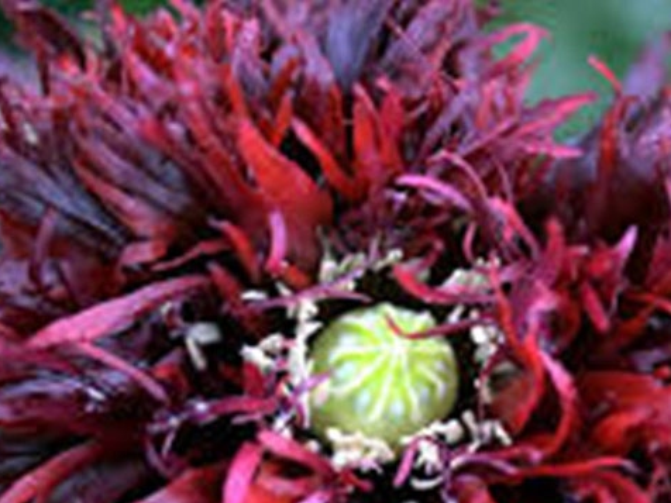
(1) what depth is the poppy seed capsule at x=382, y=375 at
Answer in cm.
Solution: Somewhere near 24.3cm.
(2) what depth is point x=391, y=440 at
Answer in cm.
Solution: Somewhere near 24.5cm.
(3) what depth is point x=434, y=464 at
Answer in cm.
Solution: Somewhere near 24.0cm.
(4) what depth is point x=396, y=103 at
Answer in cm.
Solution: Somewhere near 23.7cm.
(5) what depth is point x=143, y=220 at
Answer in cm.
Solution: Somewhere near 23.6cm.
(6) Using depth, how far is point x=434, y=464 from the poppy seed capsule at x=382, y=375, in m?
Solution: Best guess: 0.011m.
